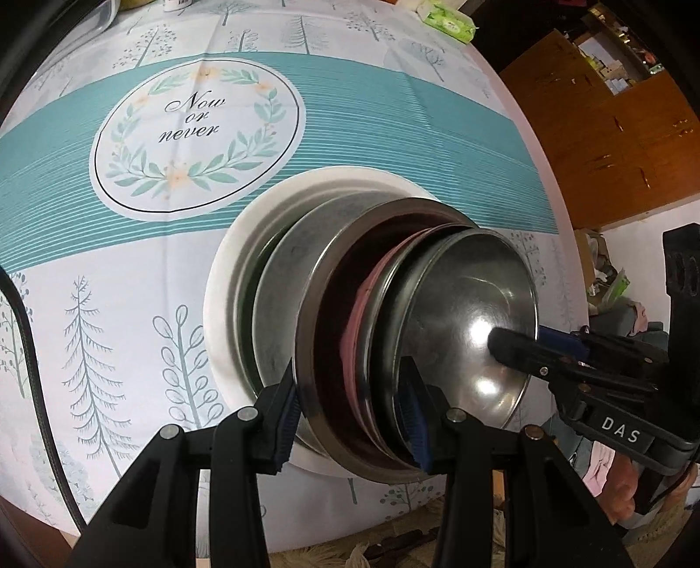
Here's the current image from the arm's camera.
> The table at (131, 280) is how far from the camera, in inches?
~5.4 inches
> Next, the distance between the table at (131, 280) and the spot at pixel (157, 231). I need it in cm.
~3.8 centimeters
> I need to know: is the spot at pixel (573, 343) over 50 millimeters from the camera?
yep
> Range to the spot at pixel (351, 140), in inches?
~8.4 inches
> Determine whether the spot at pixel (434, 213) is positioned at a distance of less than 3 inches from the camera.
nope
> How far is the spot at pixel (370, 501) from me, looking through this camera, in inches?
~6.8 inches
